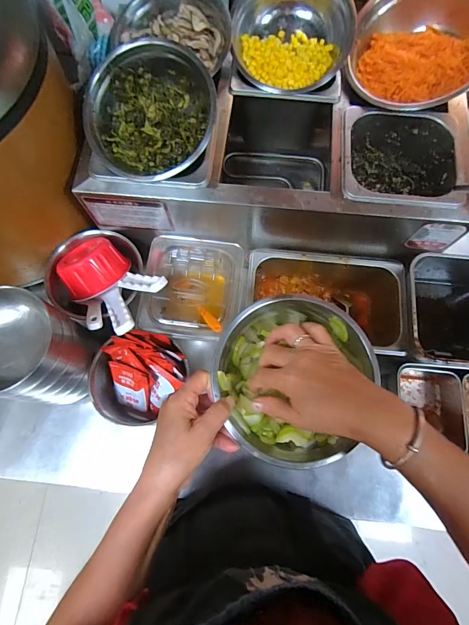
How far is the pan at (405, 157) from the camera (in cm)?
53.8
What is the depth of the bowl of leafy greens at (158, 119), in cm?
49.7
